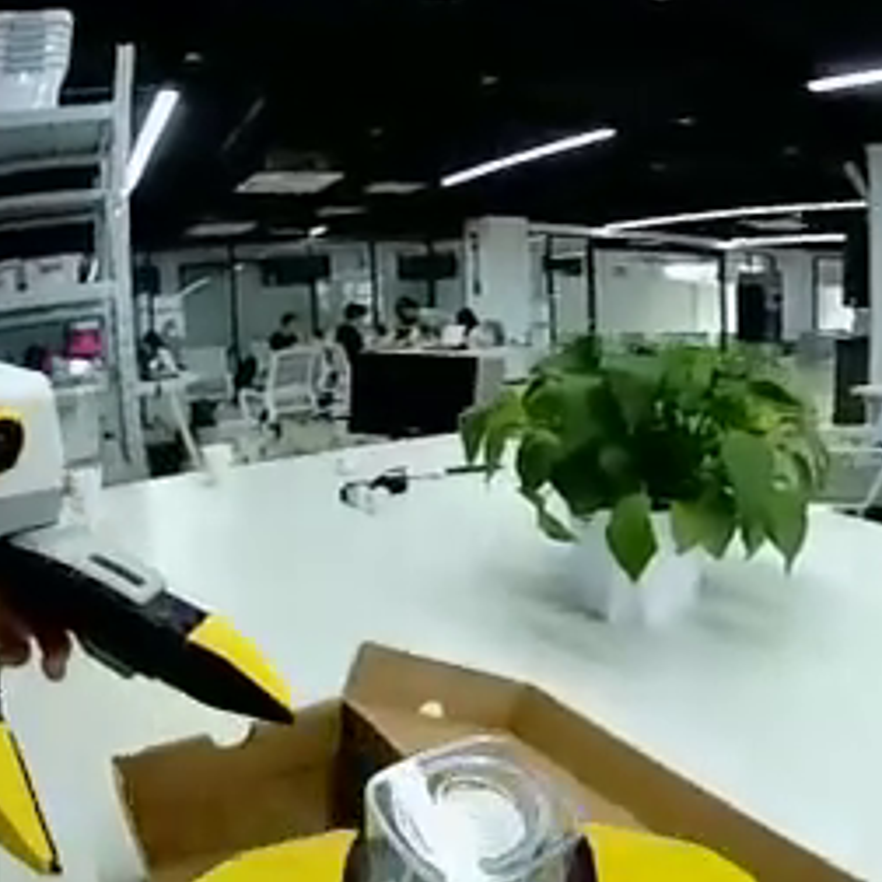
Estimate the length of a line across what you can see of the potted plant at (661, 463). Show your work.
True size ≈ 27.1 cm
Edges: (568, 541), (776, 369)
Size in pixels = √((776 − 568)² + (541 − 369)²) = 270 px
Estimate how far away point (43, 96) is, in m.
1.772
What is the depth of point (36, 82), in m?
1.737
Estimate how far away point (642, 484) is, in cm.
66.0
